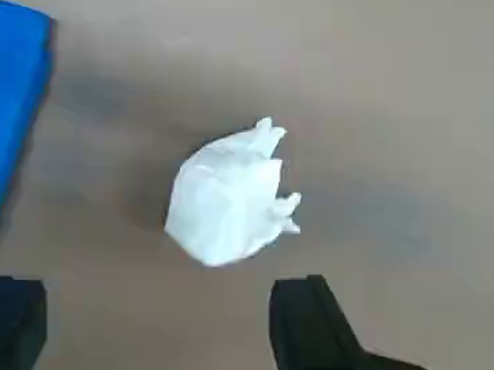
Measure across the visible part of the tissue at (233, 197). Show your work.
Actual size ≈ 8.2 cm
Endpoints: (164, 229), (281, 176)
Size in the image = sqrt((281 - 164)^2 + (229 - 176)^2) = 128 px
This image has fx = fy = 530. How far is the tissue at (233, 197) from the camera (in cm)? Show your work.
Depth = focal length * actual size / size in the image = 530 * 8.2 / 128 = 34.0 cm
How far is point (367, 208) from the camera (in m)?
0.366
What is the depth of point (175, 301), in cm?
36.9
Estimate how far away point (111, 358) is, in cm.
37.4
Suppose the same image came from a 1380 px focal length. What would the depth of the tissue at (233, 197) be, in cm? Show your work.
Depth = focal length * actual size / size in the image = 1380 * 8.2 / 128 = 88.4 cm
